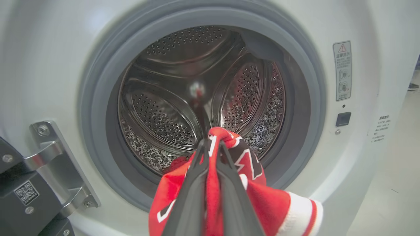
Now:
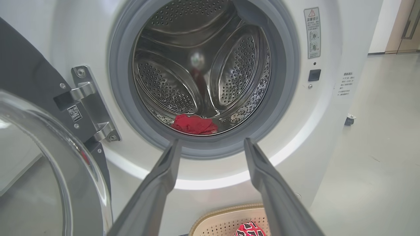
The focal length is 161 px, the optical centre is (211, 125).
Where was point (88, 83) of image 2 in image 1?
[53, 143]
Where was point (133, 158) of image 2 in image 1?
[117, 225]
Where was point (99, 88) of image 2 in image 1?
[68, 147]
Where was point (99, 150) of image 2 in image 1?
[65, 232]
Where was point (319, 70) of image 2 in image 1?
[348, 113]
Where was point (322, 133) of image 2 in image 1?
[350, 183]
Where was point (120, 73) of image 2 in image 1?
[96, 127]
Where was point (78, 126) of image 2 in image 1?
[32, 210]
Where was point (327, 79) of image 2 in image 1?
[359, 123]
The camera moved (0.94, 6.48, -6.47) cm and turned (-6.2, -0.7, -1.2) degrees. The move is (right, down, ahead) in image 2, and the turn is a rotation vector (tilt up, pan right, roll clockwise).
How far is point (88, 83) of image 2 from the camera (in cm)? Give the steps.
Match in image 1: (53, 143)
Lens distortion: too large to triangulate
Estimated depth ≈ 25.2 cm
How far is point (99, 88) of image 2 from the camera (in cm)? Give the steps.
Match in image 1: (68, 147)
Lens distortion: too large to triangulate
Estimated depth ≈ 26.7 cm
